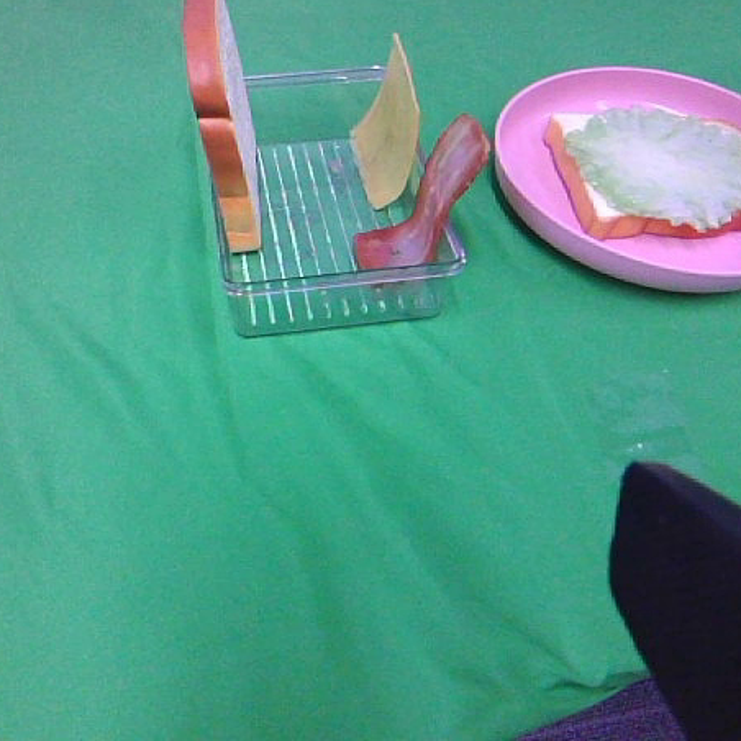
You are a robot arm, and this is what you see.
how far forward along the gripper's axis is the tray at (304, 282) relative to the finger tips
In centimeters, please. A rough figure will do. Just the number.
31
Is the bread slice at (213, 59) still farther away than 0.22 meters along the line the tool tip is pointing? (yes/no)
Yes.
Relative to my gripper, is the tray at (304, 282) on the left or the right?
right
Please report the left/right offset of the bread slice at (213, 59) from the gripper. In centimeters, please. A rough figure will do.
3 left
